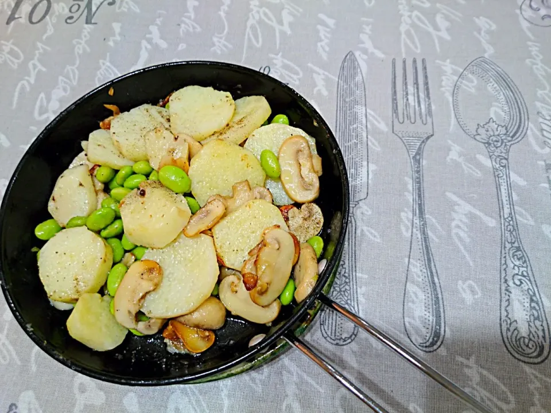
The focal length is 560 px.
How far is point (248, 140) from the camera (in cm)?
37.7
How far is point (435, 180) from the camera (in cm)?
41.1
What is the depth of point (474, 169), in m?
0.414
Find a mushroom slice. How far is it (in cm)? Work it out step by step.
Position in the image: (273, 265)
Endpoints: (262, 306), (283, 229)
Size in the image = sqrt((283 - 262)^2 + (306 - 229)^2) = 80 px
Real size ≈ 4.6 cm
Distance = focal length * real size / size in the image = 560 * 4.6 / 80 = 32.2 cm
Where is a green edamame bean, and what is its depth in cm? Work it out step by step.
Position in the image: (115, 277)
Endpoints: (109, 294), (121, 264)
Size in the image = sqrt((121 - 109)^2 + (294 - 264)^2) = 32 px
Real size ≈ 2.0 cm
Distance = focal length * real size / size in the image = 560 * 2.0 / 32 = 35.0 cm
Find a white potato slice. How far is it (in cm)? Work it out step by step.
Position in the image: (182, 276)
Endpoints: (158, 318), (206, 235)
Size in the image = sqrt((206 - 158)^2 + (318 - 235)^2) = 96 px
Real size ≈ 5.7 cm
Distance = focal length * real size / size in the image = 560 * 5.7 / 96 = 33.2 cm
